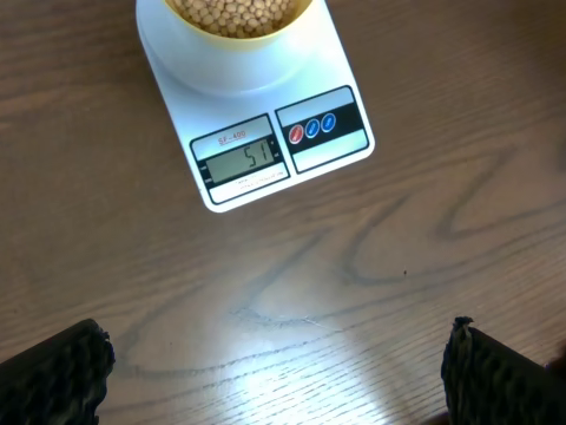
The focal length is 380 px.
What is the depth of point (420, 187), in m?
0.34
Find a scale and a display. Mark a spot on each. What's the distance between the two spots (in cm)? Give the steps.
Scale: pixel (261, 96), depth ≈ 30.7 cm
Display: pixel (250, 157), depth ≈ 31.2 cm
Difference across the image ≈ 4.9 cm
Depth difference = 31.2 − 30.7 = 0.5 cm
Straight-line distance = √(difference across the image² + depth difference²) = √(4.9² + 0.5²) = 4.9 cm
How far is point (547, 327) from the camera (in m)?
0.35
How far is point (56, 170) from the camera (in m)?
0.31
